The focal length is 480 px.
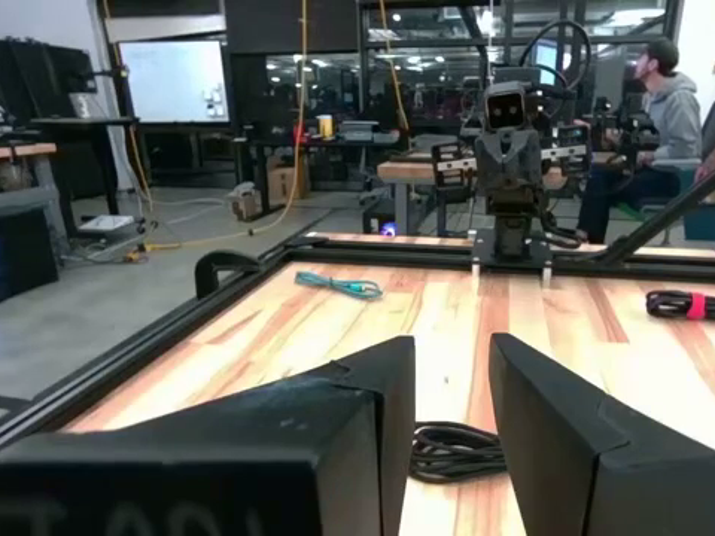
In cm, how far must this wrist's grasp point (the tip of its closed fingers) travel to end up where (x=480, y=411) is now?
32.8

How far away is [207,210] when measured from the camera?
15.219ft

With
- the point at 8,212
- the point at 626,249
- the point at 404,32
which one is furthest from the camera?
the point at 404,32

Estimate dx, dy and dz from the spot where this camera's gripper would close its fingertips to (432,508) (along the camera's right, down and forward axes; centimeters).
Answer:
(2.9, 13.9, 20.4)

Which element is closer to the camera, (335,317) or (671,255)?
(335,317)

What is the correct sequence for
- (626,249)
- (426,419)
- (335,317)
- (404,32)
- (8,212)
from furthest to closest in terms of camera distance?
(404,32), (8,212), (626,249), (335,317), (426,419)

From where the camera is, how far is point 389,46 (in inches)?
148.13

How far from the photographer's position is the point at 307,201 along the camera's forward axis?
454.8cm

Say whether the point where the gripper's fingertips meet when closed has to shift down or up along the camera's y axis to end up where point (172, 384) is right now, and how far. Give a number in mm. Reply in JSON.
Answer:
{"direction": "down", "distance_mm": 91}

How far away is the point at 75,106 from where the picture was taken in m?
3.590

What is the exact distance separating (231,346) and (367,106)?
138.65 inches

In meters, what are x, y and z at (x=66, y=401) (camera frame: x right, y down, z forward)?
(-0.247, 0.114, 0.433)

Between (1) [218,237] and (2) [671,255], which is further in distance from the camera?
(1) [218,237]

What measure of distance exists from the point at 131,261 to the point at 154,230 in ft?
2.462

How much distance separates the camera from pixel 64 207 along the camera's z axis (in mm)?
3398

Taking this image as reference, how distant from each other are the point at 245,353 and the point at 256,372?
0.045 m

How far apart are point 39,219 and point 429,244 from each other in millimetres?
2839

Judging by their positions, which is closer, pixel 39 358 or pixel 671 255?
pixel 671 255

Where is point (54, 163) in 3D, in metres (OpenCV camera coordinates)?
(-2.004, -0.698, 3.407)

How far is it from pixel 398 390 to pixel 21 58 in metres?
4.191

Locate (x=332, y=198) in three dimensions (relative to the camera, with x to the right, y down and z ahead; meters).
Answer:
(-0.212, -0.630, 4.451)

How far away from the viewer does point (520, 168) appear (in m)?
0.521

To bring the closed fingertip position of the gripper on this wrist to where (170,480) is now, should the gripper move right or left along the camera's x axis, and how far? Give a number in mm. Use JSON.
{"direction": "left", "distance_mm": 35}

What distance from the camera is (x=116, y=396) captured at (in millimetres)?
459

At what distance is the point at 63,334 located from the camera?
7.553 feet

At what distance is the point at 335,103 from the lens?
3972 mm

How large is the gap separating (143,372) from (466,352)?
32.8 cm
